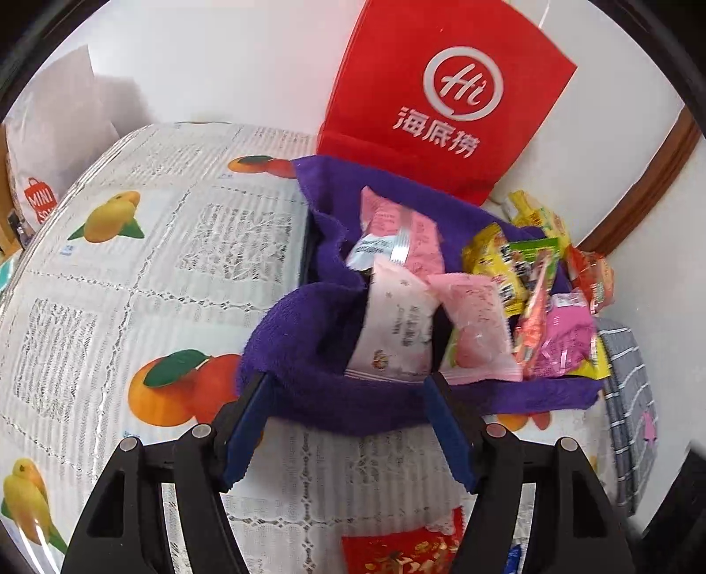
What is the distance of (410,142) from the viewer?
0.242m

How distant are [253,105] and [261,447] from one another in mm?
395

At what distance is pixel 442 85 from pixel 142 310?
0.306m

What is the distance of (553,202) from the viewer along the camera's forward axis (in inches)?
16.33

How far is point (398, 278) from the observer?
159 millimetres

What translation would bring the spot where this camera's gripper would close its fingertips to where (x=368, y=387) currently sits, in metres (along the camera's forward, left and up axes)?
(-0.012, -0.009, -0.002)

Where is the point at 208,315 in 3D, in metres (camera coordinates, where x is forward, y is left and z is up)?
(0.148, 0.085, -0.006)

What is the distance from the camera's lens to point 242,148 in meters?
0.264

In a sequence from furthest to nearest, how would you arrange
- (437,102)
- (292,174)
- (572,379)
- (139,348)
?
(292,174) > (437,102) > (572,379) > (139,348)

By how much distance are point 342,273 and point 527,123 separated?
0.913 ft

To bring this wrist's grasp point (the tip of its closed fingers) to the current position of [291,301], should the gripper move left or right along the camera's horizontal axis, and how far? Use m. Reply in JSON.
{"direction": "left", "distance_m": 0.027}

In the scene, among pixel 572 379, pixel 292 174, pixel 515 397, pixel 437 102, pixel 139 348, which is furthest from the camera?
pixel 292 174

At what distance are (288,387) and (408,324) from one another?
0.233 ft

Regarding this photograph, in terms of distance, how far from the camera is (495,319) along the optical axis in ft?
0.488

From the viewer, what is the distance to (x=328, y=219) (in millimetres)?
169

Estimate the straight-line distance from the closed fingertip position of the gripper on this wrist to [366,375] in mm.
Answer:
12

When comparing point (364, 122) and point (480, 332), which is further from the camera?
point (364, 122)

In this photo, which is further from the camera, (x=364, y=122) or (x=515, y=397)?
(x=364, y=122)

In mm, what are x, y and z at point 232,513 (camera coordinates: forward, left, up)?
(95, 57, -101)

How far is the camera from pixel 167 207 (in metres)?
0.182

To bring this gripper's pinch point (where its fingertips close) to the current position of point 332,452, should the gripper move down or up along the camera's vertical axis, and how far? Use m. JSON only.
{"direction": "down", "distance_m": 0.043}

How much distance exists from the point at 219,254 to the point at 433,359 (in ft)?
0.515

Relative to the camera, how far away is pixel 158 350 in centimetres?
12.6

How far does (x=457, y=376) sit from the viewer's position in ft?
0.446

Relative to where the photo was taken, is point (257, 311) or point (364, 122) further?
point (364, 122)

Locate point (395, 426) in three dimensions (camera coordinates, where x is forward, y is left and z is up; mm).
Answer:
(137, -25, -66)

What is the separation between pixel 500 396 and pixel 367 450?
86 millimetres
